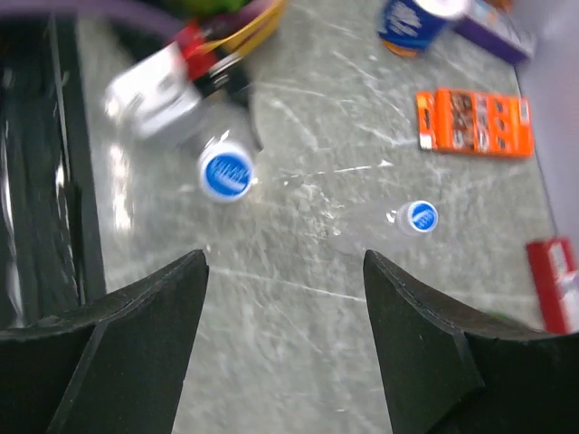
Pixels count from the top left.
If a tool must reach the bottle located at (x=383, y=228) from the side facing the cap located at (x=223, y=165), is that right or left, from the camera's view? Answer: left
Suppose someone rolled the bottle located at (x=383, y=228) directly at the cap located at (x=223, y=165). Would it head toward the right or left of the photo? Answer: left
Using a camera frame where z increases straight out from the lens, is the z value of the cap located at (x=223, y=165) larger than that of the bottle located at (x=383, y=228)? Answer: no
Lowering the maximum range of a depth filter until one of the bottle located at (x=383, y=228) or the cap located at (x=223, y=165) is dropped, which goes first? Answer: the bottle
